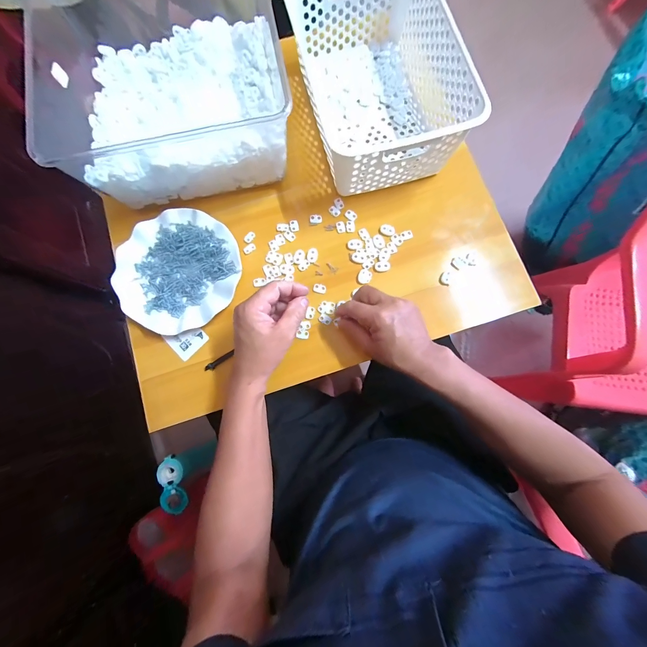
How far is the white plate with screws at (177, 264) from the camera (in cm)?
42.8
